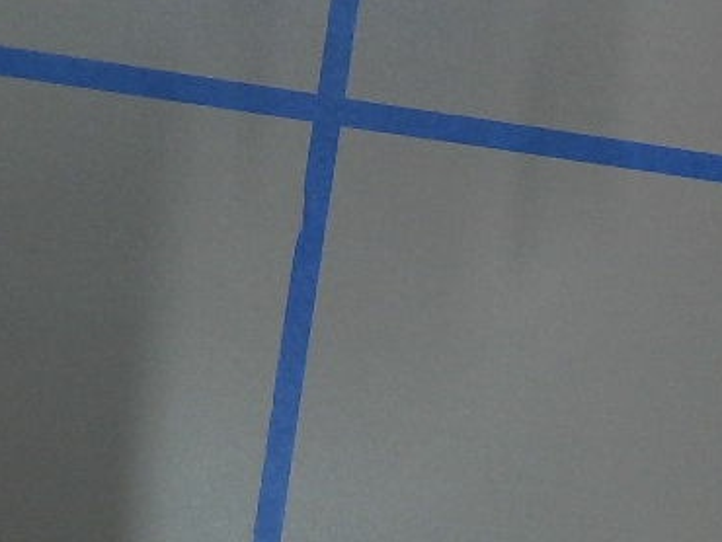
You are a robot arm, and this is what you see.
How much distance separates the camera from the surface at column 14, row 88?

12.1 inches

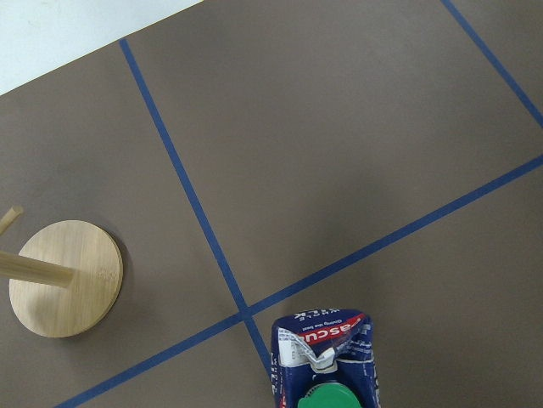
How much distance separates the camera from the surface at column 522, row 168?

17.5 inches

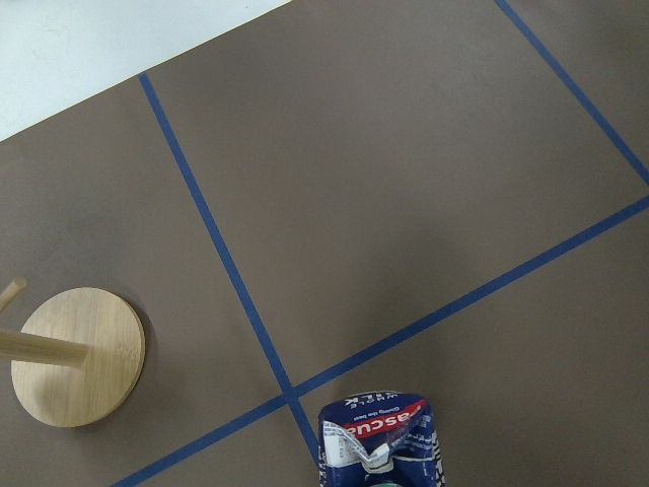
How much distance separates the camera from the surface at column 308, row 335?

17.5 inches

